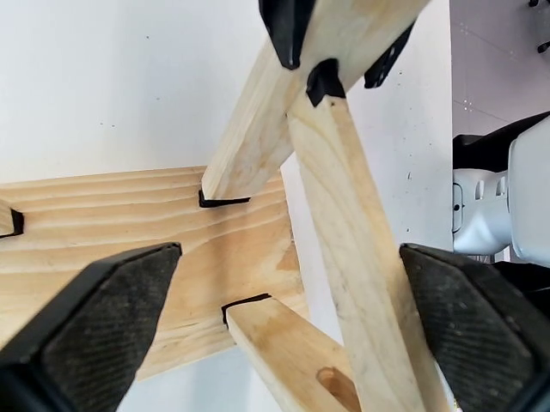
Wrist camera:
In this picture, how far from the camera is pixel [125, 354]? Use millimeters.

Its depth is about 68 mm.

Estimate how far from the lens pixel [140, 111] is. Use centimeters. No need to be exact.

Depth: 20 cm.

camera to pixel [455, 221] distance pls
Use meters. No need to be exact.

About 0.32 m.

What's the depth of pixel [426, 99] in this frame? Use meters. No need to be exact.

It's roughly 0.31 m from the lens.

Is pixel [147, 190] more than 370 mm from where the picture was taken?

no

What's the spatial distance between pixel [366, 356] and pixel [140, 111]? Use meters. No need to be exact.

Straight line: 0.22 m.

